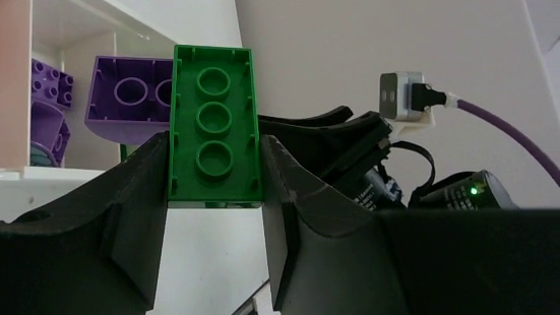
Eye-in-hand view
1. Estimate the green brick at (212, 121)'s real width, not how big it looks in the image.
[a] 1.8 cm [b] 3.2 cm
b
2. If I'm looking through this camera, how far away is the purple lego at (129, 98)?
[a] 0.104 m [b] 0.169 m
b
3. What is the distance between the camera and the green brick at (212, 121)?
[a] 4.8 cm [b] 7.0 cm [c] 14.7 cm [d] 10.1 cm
c
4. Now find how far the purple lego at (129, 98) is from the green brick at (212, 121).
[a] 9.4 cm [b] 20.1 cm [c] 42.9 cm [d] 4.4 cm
d
